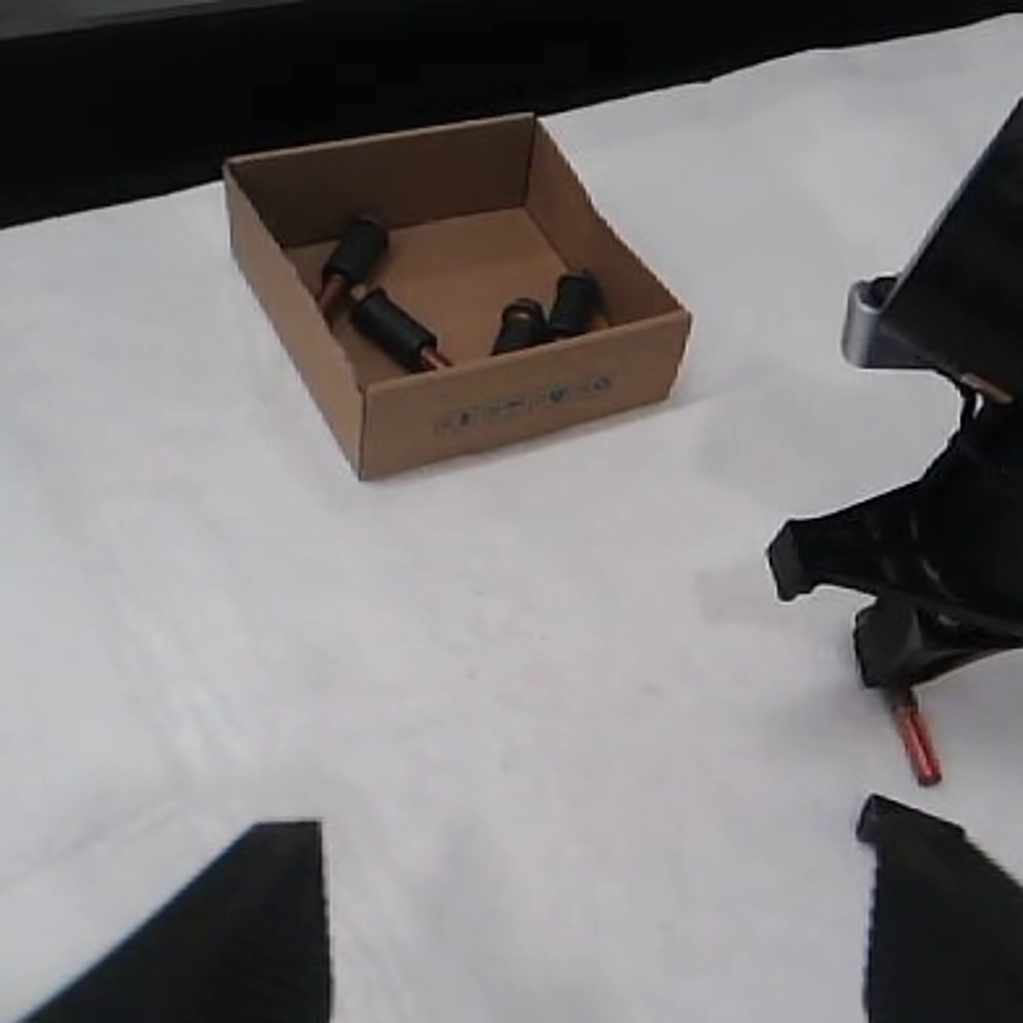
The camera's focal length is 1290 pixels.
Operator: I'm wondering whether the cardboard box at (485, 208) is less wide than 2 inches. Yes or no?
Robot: no
